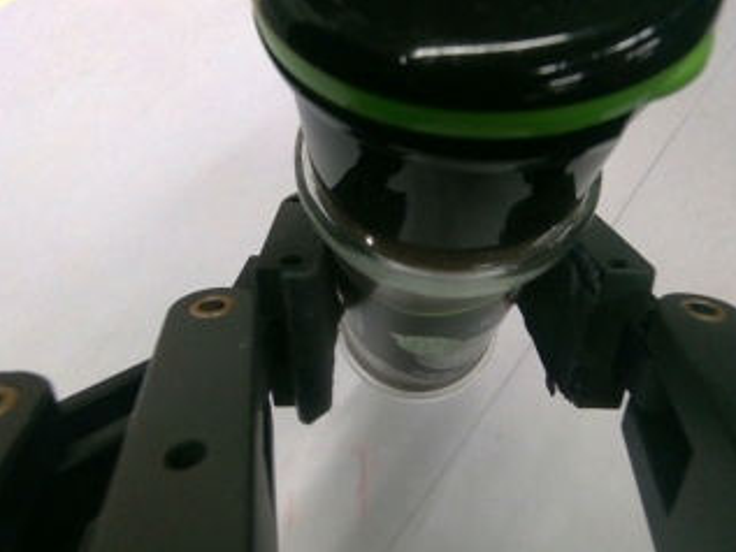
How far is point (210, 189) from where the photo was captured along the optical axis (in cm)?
20.9

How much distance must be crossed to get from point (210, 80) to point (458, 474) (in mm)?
199

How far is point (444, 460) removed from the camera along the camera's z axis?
0.161 m

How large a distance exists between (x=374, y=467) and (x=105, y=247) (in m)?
0.130

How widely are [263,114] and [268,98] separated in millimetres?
10

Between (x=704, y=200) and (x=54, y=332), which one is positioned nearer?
(x=54, y=332)

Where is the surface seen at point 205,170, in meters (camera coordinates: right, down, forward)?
(-0.067, -0.044, 0.213)

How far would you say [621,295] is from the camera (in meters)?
0.074

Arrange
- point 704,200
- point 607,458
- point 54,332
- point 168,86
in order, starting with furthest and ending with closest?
point 168,86 → point 704,200 → point 54,332 → point 607,458

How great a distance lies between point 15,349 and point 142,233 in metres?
0.058

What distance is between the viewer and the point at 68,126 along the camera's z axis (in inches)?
8.75

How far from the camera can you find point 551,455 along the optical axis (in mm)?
161

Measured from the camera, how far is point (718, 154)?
21.8cm

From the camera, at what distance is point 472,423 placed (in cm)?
16.6

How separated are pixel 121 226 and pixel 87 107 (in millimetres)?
66

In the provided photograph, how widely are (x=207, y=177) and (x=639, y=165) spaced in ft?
0.609

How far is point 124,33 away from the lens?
0.248 meters

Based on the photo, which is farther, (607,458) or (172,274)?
(172,274)

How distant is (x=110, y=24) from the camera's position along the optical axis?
0.251 m

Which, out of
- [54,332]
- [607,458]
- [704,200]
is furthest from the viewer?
[704,200]

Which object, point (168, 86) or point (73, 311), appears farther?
point (168, 86)

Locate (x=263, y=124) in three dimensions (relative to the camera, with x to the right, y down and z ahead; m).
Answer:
(-0.045, -0.067, 0.224)

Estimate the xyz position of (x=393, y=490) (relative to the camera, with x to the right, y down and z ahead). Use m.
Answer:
(0.008, 0.067, 0.157)
